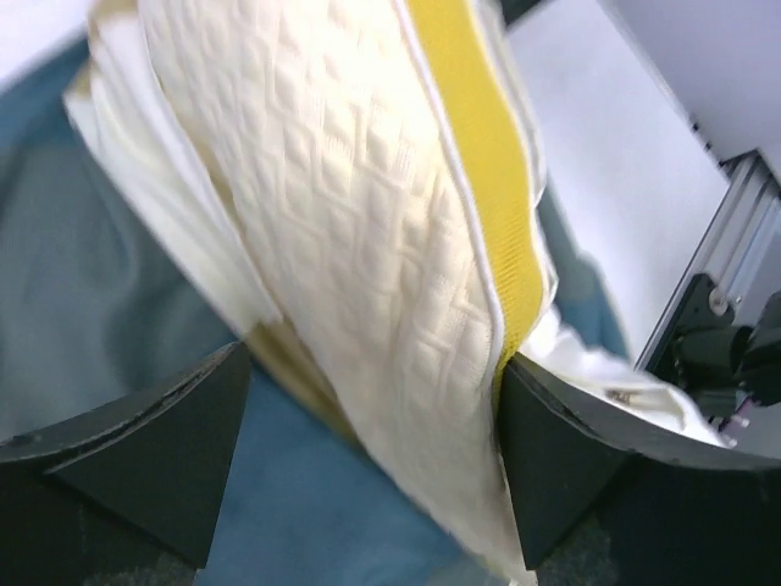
* **the textured pillow at (355, 220) L-R distance from jaws (centimetres):** left: 0.4
* **remaining end effector advance to the textured pillow at (355, 220) (centimetres):** 1.7
